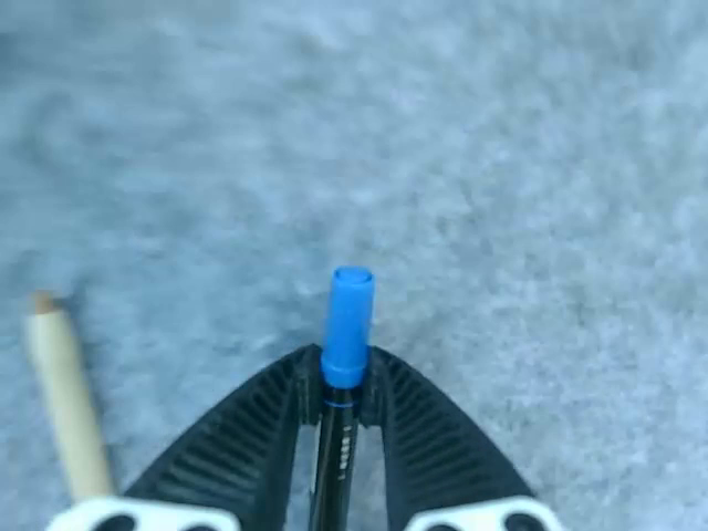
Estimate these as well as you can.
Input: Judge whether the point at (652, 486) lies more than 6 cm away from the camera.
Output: Yes
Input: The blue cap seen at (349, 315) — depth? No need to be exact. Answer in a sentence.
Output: The range from the camera to the blue cap seen at (349, 315) is 11 cm.
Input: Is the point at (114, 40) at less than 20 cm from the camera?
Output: Yes
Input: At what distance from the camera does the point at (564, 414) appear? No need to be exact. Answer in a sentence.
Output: The point at (564, 414) has a depth from the camera of 13 cm.
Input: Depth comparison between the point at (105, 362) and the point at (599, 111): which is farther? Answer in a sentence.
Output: Measured from the camera, the farther of the point at (105, 362) and the point at (599, 111) is the point at (105, 362).
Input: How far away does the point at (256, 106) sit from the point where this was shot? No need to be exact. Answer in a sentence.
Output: The depth of the point at (256, 106) is 11 cm.
